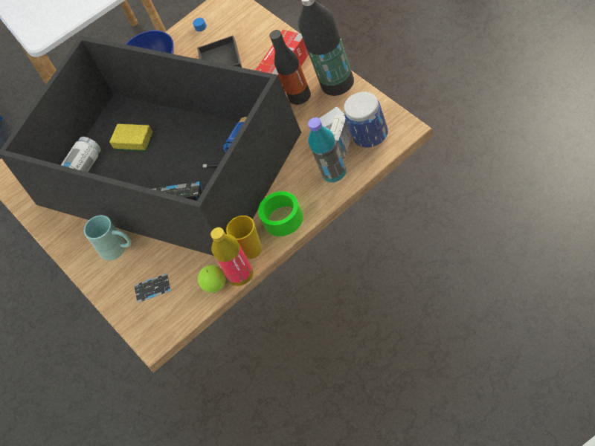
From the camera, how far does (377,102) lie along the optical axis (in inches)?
111.76

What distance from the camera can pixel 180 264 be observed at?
9.384 feet

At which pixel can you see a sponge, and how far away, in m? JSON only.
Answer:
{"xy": [132, 137], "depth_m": 3.094}

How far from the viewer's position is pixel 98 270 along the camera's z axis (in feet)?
9.574

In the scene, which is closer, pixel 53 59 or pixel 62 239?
pixel 62 239

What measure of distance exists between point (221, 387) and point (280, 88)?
0.964 metres

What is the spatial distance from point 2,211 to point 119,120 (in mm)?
985

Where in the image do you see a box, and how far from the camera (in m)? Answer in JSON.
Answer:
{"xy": [341, 134], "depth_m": 2.877}

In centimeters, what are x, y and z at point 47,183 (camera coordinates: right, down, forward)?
(-62.0, -9.7, 294.6)

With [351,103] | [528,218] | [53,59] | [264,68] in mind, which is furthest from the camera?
[53,59]

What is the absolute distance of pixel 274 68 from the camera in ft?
10.039

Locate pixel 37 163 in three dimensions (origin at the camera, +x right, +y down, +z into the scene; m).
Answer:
(-0.628, -0.145, 2.871)

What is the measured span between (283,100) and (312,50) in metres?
0.149

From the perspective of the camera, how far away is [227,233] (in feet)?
9.025

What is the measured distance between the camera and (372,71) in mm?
3920

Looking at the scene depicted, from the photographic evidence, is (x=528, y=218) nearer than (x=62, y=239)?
No

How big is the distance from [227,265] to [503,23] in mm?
1628

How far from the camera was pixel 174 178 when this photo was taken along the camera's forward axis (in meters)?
3.021

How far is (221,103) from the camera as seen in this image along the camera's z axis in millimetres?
3034
